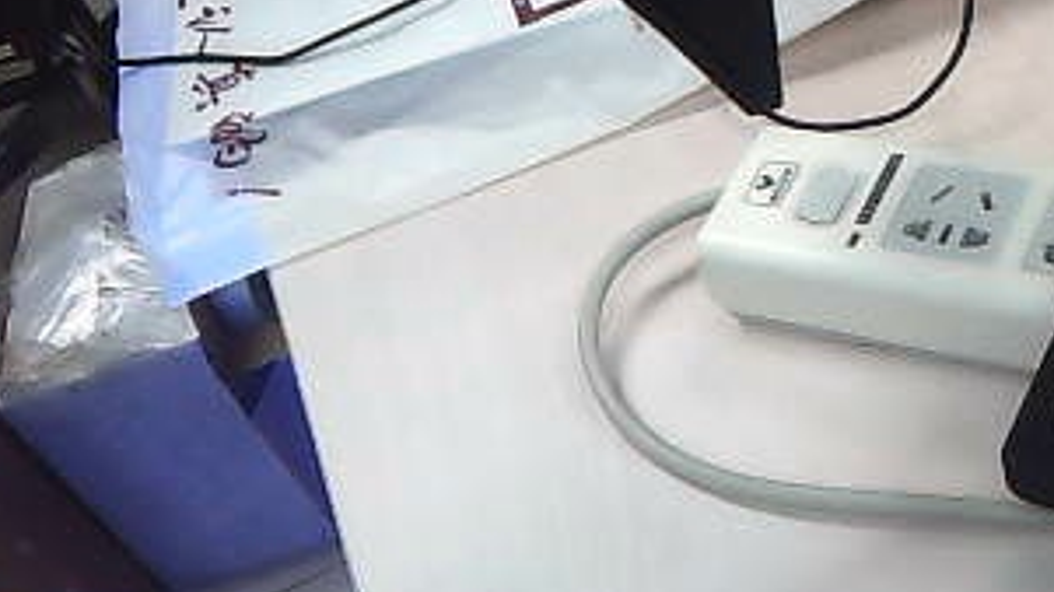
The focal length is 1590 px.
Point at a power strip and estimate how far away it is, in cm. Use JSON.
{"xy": [859, 239], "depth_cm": 45.3}
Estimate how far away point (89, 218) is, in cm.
150.3
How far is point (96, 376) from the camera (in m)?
1.37
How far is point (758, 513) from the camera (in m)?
0.44
